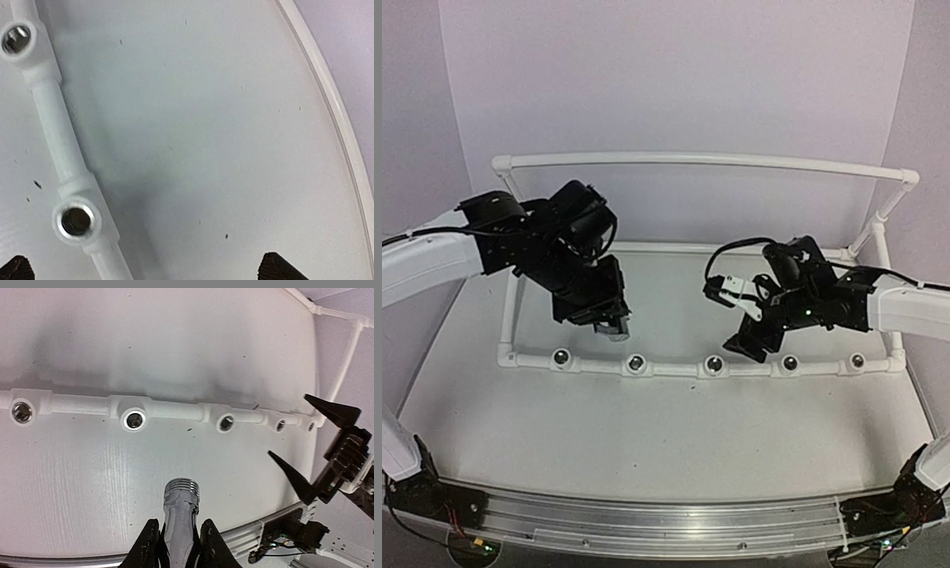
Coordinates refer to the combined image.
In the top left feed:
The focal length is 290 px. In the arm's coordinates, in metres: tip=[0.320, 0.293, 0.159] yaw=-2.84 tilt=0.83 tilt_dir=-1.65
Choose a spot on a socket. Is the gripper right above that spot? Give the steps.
Socket: pixel (75, 219)
Where the gripper would land: (94, 242)
Gap right in the picture ≈ -0.013 m
Gap up in the picture ≈ 0.016 m
Picture right, in the arm's axes = (cos(yaw), sin(yaw)) = (cos(-2.84), sin(-2.84)) = (-0.955, -0.297)
Picture up, in the arm's axes = (-sin(yaw), cos(yaw)) = (0.297, -0.955)
Move = gap right × picture right + gap up × picture up = -0.013 × (-0.955, -0.297) + 0.016 × (0.297, -0.955) = (0.017, -0.011) m
Target = tip + move = (0.320, 0.293) + (0.017, -0.011) = (0.337, 0.282) m
Distance to move = √(0.017² + (-0.011)²) = 0.02025 m
Lined up (within 0.02 m)? 0.02025 ≥ 0.02, so no
